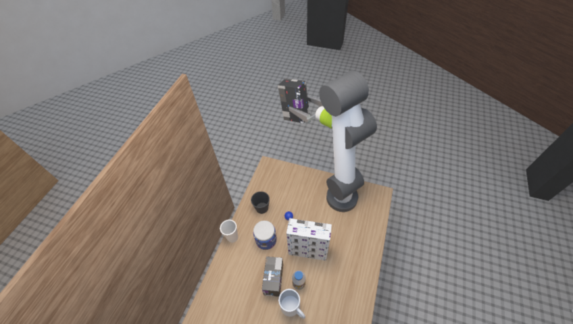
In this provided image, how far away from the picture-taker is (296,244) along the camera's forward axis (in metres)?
1.159

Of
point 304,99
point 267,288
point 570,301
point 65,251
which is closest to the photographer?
point 65,251

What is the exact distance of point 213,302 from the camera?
117.1cm

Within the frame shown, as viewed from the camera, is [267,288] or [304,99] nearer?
[267,288]

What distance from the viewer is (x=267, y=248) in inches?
49.98

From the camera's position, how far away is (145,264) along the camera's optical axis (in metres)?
1.353

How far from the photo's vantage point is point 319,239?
1.086m

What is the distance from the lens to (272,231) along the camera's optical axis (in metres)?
1.222

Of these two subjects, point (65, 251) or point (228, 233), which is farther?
point (228, 233)

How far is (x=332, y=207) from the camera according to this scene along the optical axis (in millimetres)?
1376

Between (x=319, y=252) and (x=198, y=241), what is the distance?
2.940 ft

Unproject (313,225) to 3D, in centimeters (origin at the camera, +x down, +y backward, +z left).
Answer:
(22.9, -111.0, -9.8)

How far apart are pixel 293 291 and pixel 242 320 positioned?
8.52 inches

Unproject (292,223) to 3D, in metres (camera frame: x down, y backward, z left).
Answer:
(0.221, -1.119, -0.023)

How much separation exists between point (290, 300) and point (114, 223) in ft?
2.295

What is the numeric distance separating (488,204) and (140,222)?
2227mm

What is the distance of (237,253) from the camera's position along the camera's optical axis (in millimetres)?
1280
